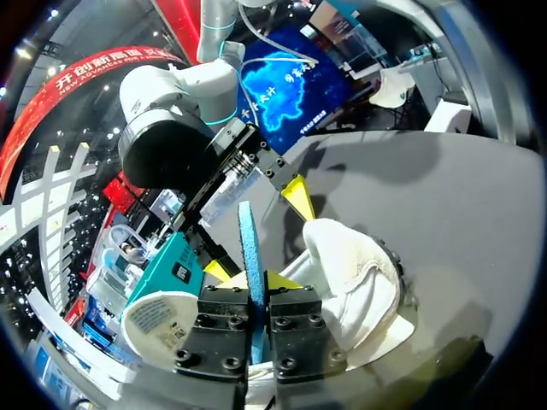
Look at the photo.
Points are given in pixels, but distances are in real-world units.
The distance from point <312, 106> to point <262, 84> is 2.3 feet.
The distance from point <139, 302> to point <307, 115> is 7.9 feet.
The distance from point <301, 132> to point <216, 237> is 6.2 feet.
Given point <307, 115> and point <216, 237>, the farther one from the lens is point <307, 115>.
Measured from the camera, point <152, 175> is 0.4 feet away.
